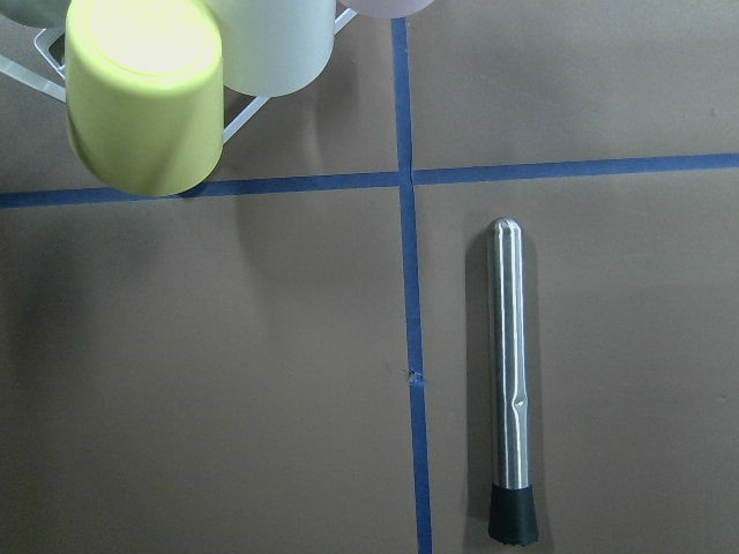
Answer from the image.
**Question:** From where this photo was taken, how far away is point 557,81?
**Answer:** approx. 352mm

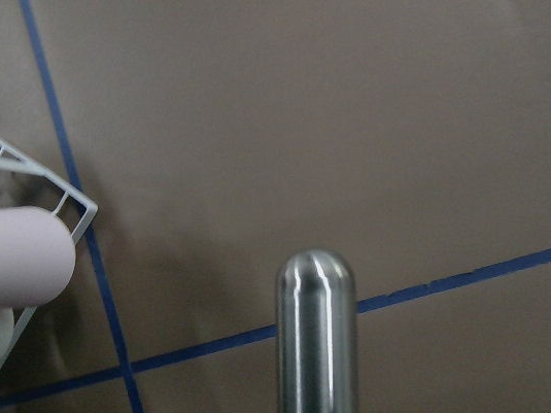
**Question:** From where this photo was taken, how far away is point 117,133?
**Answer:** approx. 427mm

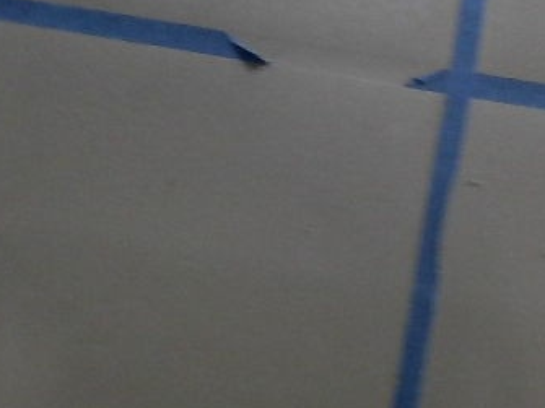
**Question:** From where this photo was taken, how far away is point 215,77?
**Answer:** approx. 284mm

